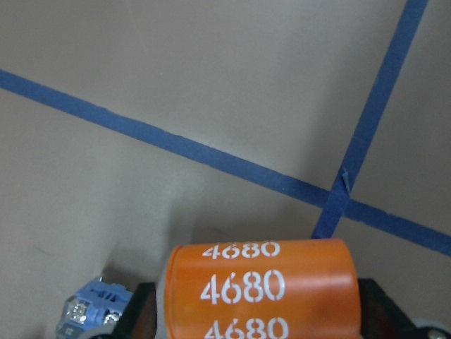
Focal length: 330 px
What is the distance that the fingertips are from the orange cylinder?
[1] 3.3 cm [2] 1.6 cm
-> [1] 3.3 cm
